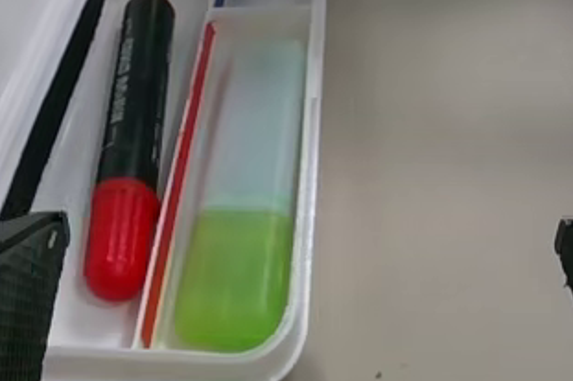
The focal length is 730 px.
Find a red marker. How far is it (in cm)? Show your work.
Position in the image: (124, 144)
Endpoints: (102, 143), (161, 150)
Apparent size = √((161 - 102)² + (150 - 143)²) = 59 px
Real size ≈ 1.7 cm
Depth = focal length · real size / apparent size = 730 · 1.7 / 59 = 21.0 cm
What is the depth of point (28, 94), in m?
0.22
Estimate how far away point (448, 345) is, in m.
0.17
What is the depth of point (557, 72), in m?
0.23
